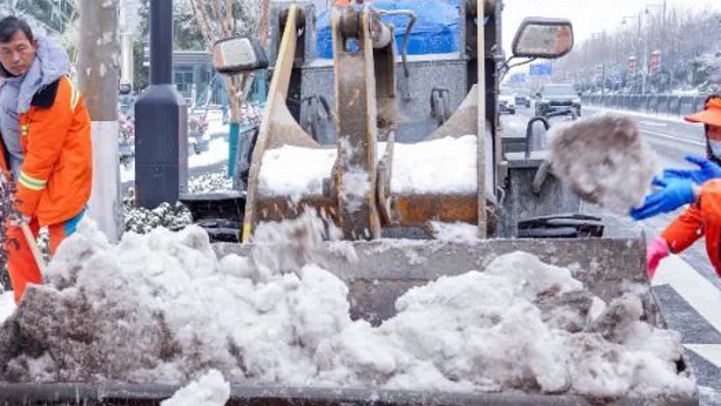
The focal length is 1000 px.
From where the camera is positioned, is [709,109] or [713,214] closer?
[713,214]

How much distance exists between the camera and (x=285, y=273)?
156 inches

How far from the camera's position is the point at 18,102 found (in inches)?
240

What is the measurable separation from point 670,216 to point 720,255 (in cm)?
913

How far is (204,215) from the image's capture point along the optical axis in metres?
5.47

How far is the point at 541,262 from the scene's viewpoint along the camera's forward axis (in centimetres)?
380

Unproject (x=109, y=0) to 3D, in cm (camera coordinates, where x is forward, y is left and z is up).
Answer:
(785, 198, 160)

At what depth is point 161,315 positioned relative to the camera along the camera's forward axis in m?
3.34

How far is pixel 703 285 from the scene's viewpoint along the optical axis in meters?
9.37

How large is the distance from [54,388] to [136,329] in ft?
1.16

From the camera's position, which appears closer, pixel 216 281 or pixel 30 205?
pixel 216 281

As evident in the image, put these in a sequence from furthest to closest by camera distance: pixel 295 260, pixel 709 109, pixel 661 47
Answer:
1. pixel 661 47
2. pixel 709 109
3. pixel 295 260

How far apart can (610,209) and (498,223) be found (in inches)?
26.8

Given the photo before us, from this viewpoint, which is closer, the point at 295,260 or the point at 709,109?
the point at 295,260

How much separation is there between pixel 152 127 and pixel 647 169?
7.06 m

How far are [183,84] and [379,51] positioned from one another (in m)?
48.0

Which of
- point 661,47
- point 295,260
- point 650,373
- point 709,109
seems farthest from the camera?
point 661,47

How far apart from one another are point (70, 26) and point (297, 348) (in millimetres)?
31743

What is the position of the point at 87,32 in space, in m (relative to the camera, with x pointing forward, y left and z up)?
(7.89, 2.17, 1.37)

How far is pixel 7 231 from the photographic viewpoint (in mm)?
4783

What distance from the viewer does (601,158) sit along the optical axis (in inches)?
180

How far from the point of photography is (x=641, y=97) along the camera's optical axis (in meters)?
64.2

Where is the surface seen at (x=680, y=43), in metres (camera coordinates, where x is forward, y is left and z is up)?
(81.79, -23.86, 11.95)
